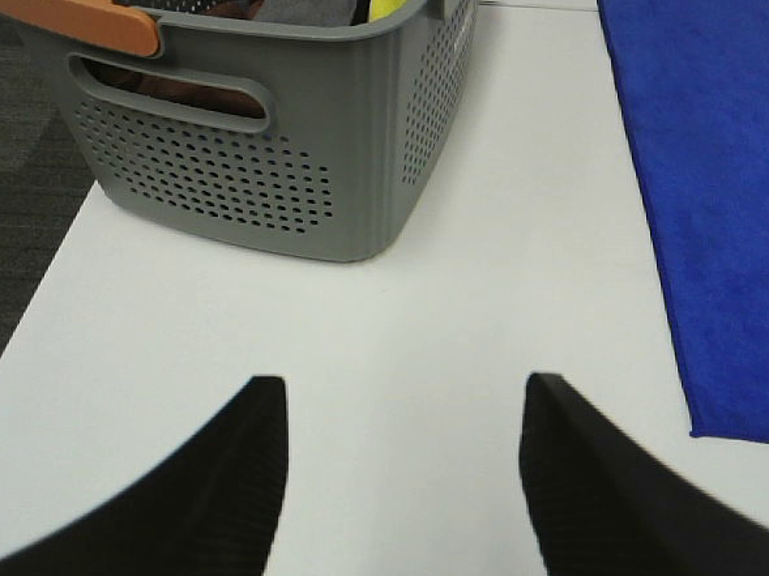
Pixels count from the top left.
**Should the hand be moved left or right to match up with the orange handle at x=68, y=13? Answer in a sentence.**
For alignment with the orange handle at x=68, y=13, the direction of travel is left.

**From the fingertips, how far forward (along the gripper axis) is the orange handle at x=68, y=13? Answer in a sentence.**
Along where the gripper points, the separation between its tips and the orange handle at x=68, y=13 is 25.2 centimeters.

